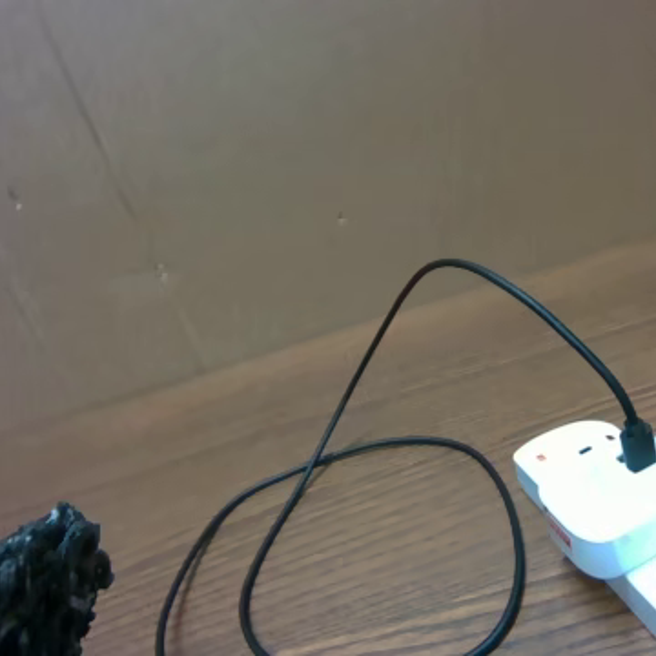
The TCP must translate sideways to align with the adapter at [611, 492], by 9.7cm right.
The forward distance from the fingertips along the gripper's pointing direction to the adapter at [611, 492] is 14.1cm.
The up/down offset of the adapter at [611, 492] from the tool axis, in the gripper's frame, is 10.9cm down.
